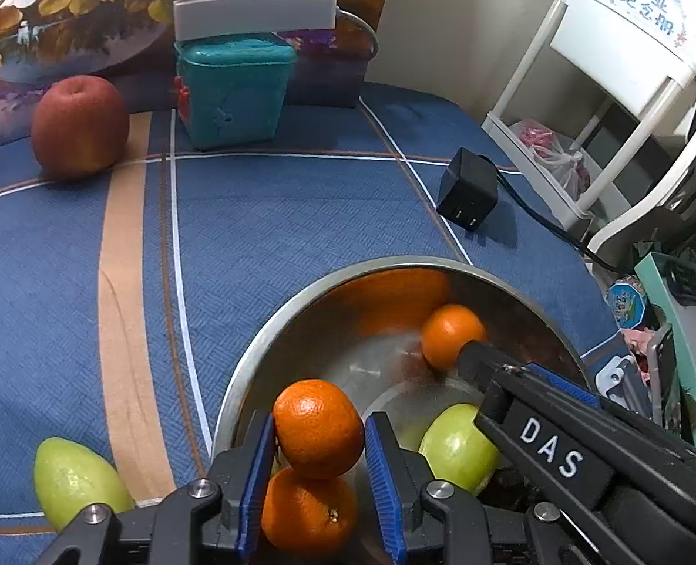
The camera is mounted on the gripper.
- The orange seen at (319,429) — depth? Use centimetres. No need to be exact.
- That's 10 cm.
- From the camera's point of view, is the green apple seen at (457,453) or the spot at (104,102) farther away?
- The spot at (104,102) is the farther one.
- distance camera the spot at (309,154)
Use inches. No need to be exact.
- 11 in, roughly.
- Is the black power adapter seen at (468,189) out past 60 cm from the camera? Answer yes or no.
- No
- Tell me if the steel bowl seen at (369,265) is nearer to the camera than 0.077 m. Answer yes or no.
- No
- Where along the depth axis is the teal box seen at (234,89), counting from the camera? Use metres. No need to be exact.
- Maybe 0.22 m.
